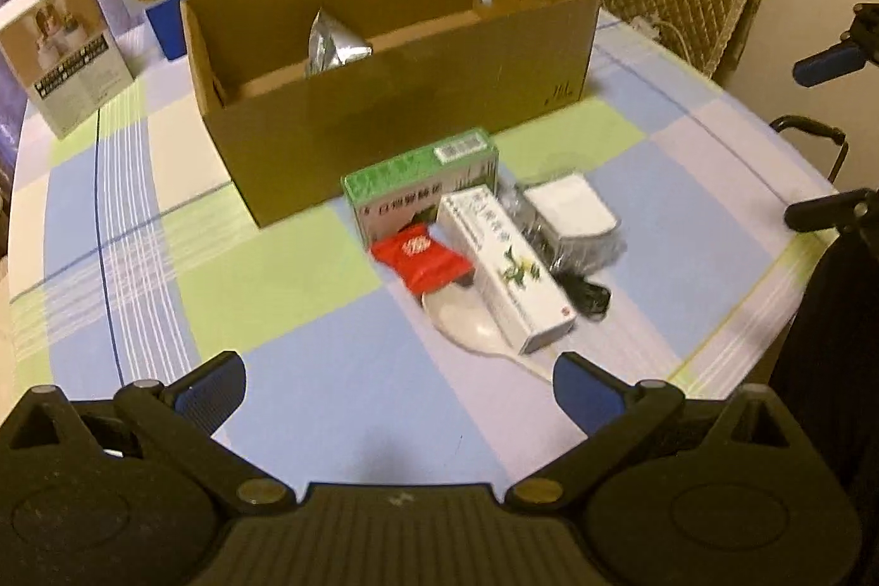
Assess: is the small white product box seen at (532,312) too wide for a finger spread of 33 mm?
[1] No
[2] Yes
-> 2
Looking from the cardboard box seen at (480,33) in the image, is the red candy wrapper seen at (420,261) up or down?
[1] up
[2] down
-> 2
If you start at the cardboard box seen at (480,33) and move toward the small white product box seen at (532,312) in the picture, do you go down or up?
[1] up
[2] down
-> 2
